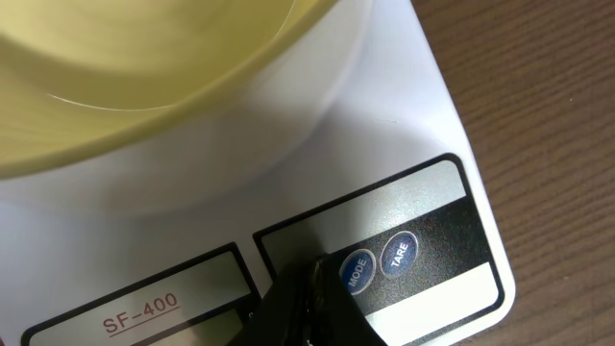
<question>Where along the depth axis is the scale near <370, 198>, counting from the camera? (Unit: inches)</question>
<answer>3.8 inches</answer>
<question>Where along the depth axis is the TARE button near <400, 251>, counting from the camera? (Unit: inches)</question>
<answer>3.8 inches</answer>
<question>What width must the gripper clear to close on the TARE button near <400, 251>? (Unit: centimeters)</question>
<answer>1.4 centimeters</answer>
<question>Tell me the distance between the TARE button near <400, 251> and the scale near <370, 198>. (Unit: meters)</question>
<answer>0.020 meters</answer>
